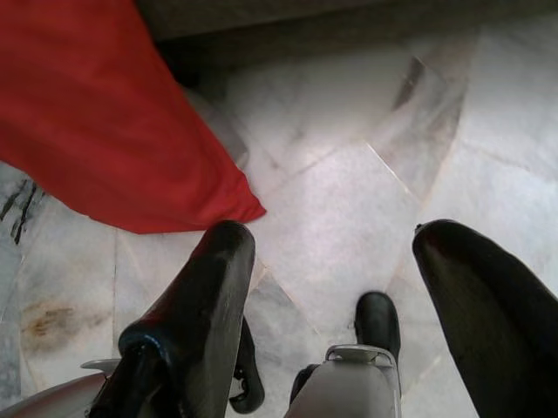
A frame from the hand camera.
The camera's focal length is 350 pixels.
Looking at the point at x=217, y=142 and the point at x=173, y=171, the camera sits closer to the point at x=173, y=171.
